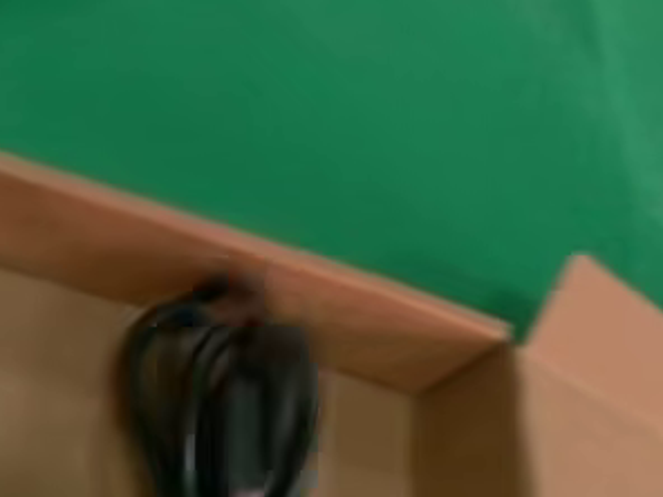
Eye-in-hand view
which of the spot at (x=652, y=229) and the spot at (x=160, y=61) does the camera see from farther away
Answer in JSON.
=> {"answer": "spot at (x=652, y=229)"}
From the camera, how far is the spot at (x=209, y=464)? (in centimetres) Answer in JSON.
=> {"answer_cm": 23.6}
I'd like to know how much farther the spot at (x=505, y=202) is than the spot at (x=41, y=321) from where the camera is. (in centimetres) Answer in JSON.
=> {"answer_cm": 13.2}
